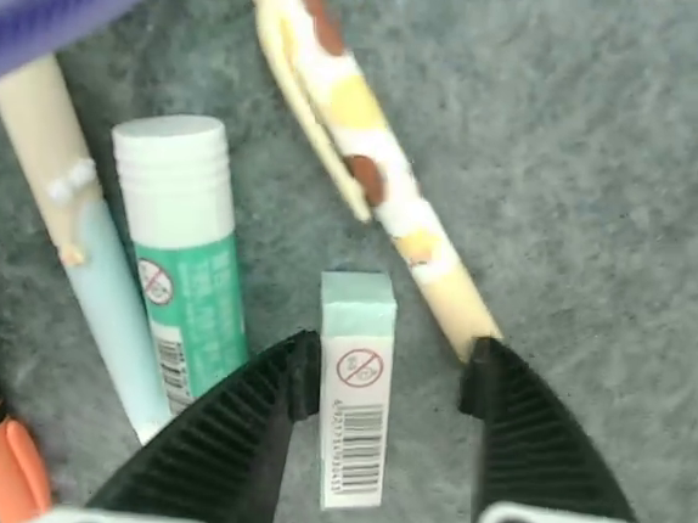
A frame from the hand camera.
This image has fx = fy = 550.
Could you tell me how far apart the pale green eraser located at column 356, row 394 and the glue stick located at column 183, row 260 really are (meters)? 0.047 metres
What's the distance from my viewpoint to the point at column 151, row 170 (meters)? 0.093 metres
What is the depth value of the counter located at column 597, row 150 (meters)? 0.105 metres
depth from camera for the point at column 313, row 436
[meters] 0.141 metres
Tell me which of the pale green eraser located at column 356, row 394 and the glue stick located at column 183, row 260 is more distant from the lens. The pale green eraser
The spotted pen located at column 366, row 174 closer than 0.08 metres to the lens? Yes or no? No
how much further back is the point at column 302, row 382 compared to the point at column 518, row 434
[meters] 0.021 metres
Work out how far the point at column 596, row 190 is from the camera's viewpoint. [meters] 0.108 metres
